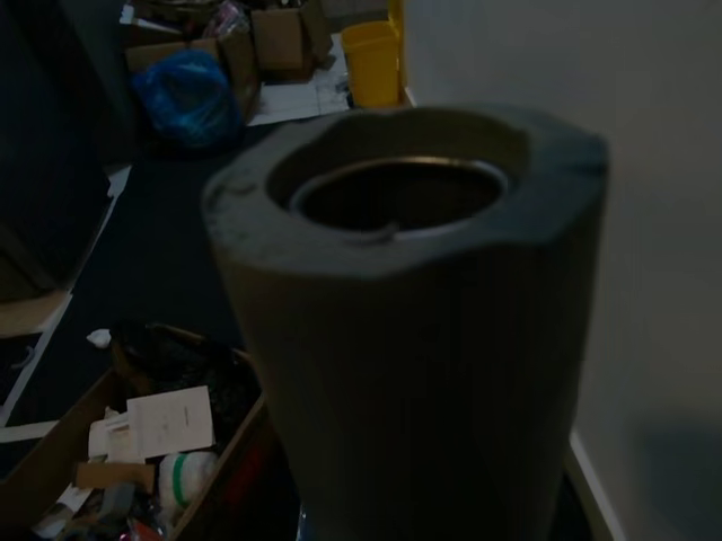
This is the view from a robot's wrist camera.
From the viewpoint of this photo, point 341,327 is 6.6 centimeters away.
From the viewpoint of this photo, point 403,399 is 7.0 centimeters away.
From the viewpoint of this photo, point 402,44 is 150.0 centimeters away.
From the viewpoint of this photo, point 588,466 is 62.8 centimeters away.
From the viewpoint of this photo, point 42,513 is 70.4 centimeters away.
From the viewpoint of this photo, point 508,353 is 7.7 centimeters away.
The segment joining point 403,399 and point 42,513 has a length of 87.9 centimeters.
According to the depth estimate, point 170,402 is 69.8 centimeters from the camera.
